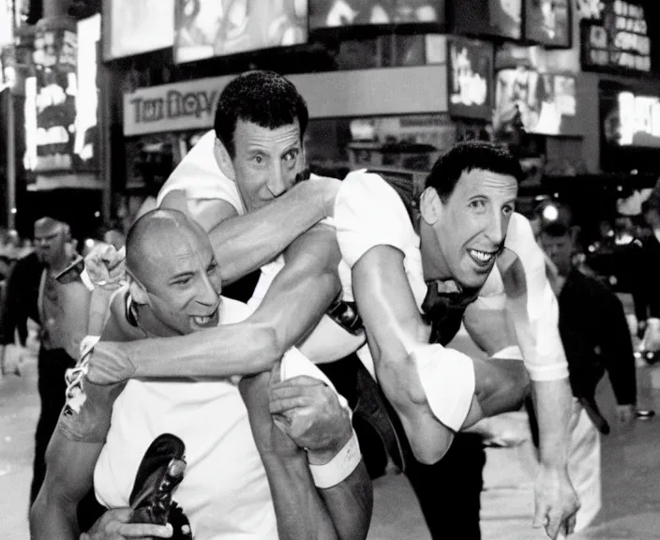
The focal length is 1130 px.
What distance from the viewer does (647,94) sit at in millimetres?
36188

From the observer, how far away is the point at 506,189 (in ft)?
10.8

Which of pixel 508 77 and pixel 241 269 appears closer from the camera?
pixel 241 269

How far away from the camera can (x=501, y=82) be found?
2794 centimetres

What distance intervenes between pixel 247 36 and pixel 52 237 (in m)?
18.3

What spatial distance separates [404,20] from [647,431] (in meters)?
16.7

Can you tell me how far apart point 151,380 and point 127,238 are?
39 centimetres

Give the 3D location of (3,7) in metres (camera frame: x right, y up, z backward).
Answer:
(-7.18, 5.76, -24.84)

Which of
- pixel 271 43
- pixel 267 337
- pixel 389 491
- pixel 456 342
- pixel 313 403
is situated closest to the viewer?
pixel 313 403

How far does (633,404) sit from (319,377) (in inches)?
206

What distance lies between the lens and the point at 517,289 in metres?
3.65

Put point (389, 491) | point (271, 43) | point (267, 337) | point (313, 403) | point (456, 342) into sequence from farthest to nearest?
point (271, 43), point (456, 342), point (389, 491), point (267, 337), point (313, 403)

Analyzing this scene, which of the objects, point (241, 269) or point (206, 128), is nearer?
point (241, 269)

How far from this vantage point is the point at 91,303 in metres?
6.71

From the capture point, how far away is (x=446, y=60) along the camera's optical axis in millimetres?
24359

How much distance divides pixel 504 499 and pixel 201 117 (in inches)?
876

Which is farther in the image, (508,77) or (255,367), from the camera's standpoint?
(508,77)

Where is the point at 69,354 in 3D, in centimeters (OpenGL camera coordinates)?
(-164, -53, -712)

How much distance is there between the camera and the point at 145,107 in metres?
30.4

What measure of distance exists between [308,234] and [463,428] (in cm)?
77

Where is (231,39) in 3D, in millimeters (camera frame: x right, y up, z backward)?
(-2303, 5358, -26328)

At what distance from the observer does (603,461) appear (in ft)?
25.9

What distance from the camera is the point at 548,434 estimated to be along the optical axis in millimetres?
3451
